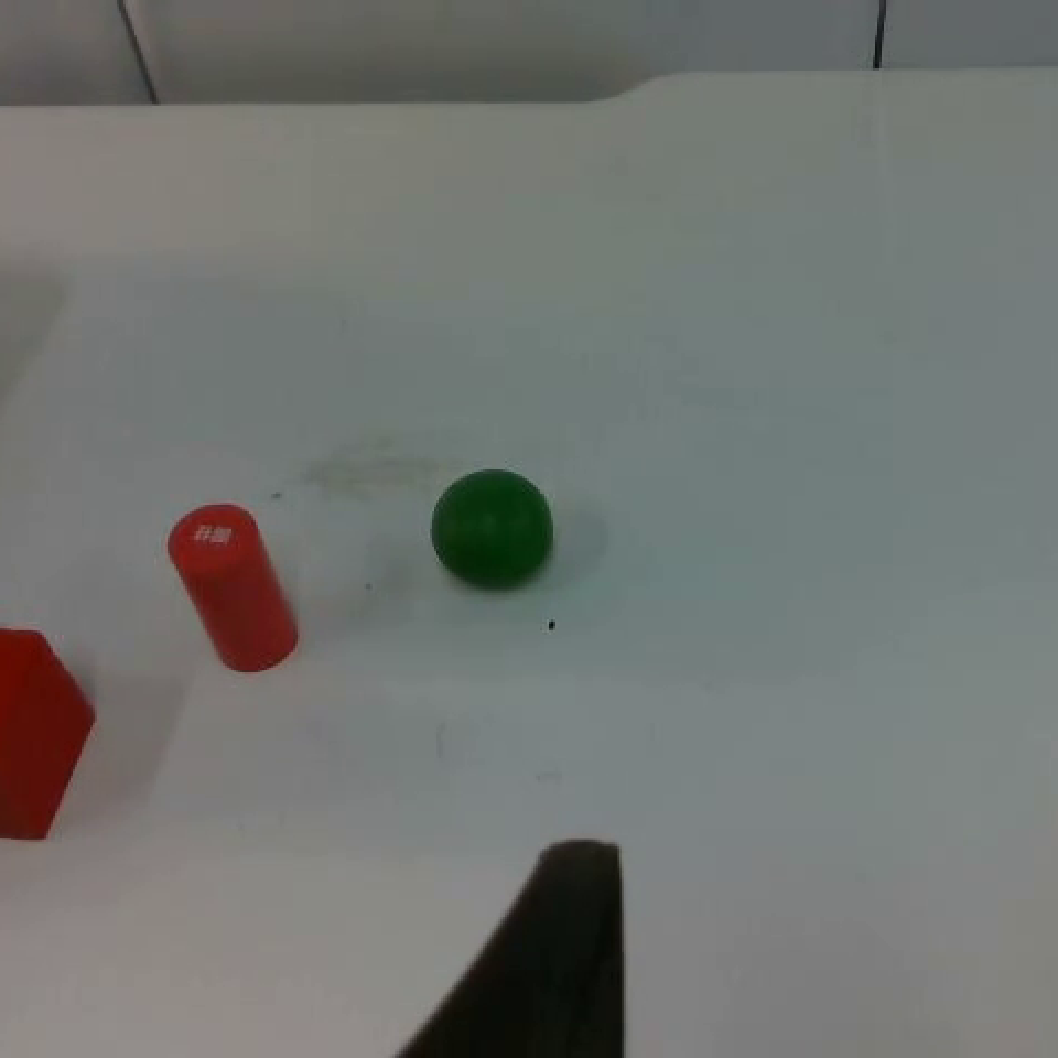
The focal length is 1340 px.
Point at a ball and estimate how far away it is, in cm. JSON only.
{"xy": [494, 527], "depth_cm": 47.3}
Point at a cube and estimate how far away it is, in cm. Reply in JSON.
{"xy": [20, 732], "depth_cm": 41.5}
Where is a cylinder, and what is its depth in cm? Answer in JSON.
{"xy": [236, 587], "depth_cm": 43.9}
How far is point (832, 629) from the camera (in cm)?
48.3
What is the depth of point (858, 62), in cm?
72.8
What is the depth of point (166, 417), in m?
0.558
